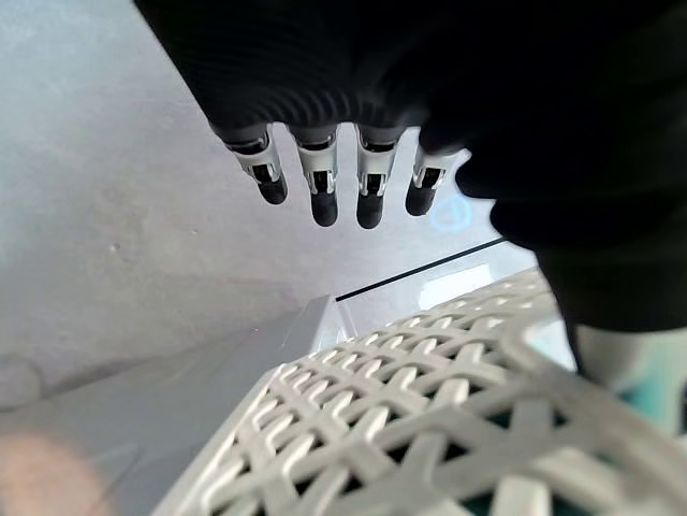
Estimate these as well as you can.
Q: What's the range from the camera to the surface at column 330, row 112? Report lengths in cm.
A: Approx. 7.2 centimeters.
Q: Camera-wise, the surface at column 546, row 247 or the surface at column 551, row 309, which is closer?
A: The surface at column 546, row 247.
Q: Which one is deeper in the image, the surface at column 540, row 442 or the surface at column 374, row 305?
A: The surface at column 374, row 305.
